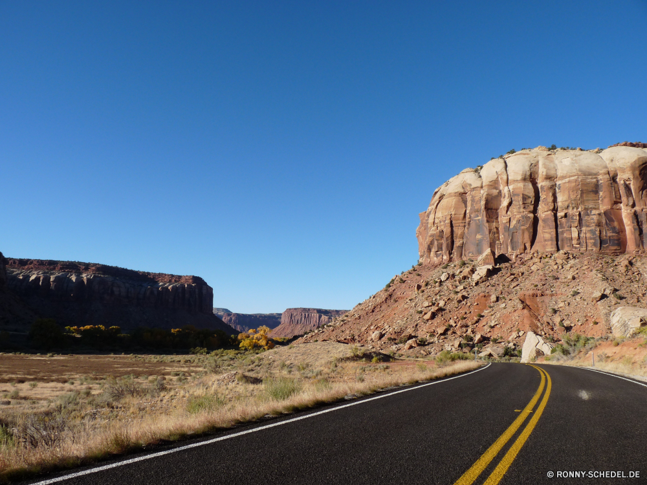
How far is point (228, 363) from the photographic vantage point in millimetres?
40906

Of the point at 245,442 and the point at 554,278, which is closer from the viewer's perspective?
the point at 245,442

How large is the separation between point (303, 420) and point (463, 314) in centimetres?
5326

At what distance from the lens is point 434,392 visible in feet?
35.7

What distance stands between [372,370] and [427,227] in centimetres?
5758

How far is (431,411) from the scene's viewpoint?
780 centimetres

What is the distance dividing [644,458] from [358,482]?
4.06 m

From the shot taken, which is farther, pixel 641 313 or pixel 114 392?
pixel 641 313

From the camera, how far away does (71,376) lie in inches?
1136

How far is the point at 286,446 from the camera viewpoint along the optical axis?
205 inches

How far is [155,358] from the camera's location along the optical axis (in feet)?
177

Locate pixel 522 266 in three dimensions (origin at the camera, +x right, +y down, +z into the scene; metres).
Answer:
(34.38, 4.08, 60.53)

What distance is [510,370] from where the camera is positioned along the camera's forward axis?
19656 millimetres

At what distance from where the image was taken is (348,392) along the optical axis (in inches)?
440

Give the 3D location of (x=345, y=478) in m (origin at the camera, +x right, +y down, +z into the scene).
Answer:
(0.26, 2.72, 4.03)

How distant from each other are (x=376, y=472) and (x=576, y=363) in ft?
102

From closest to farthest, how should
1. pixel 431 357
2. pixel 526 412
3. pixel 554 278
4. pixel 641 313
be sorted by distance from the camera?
pixel 526 412, pixel 641 313, pixel 431 357, pixel 554 278

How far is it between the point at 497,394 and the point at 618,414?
3.25m

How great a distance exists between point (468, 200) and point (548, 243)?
55.5 ft

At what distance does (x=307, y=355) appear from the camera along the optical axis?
1499 inches

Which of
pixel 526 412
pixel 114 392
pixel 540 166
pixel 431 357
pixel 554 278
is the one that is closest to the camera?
pixel 526 412

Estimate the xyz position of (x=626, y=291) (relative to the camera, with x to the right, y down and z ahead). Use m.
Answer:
(40.62, 6.55, 46.94)

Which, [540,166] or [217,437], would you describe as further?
[540,166]
